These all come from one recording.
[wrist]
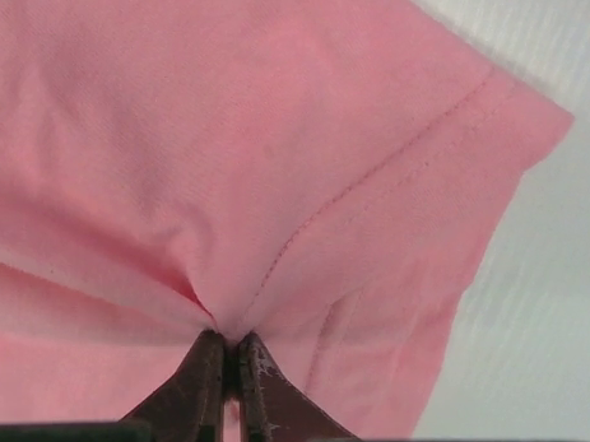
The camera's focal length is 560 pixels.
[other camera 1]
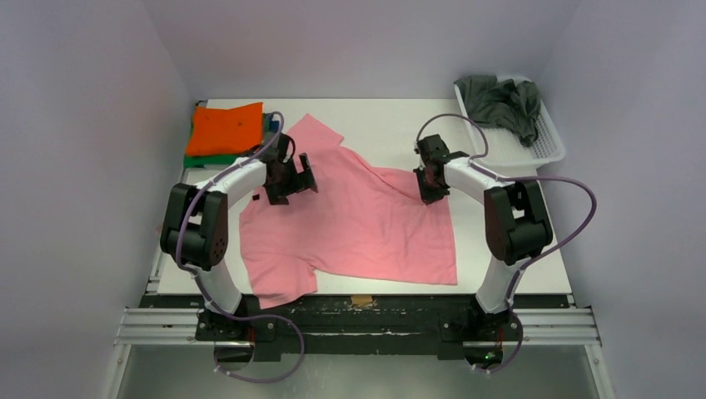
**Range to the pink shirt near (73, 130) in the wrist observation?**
12.2 cm

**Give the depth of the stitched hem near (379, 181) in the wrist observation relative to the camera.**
13.7 cm

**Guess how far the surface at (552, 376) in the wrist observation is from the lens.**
17.7 cm

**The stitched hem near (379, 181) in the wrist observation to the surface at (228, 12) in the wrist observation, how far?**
5.2 cm

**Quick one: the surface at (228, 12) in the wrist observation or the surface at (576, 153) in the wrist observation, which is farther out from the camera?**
The surface at (576, 153) in the wrist observation

